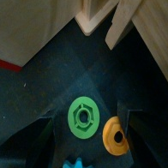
<question>Guess how far the spot at pixel <20, 155> is from the lens.
A) 3.5 centimetres
B) 0.9 centimetres
C) 1.8 centimetres
D) 7.0 centimetres</question>
<answer>D</answer>
<question>I'd like to know the distance between the spot at pixel <74, 157> and the green nut seen at <82, 117>.
A) 11.5 centimetres
B) 3.5 centimetres
C) 6.3 centimetres
D) 20.7 centimetres</question>
<answer>B</answer>
<question>depth of the green nut seen at <82, 117>
A) 14.9 centimetres
B) 7.9 centimetres
C) 28.0 centimetres
D) 52.8 centimetres</question>
<answer>A</answer>
<question>Give the depth of the spot at pixel <8, 110> relative to the camera.
A) 15.2 centimetres
B) 7.1 centimetres</question>
<answer>A</answer>
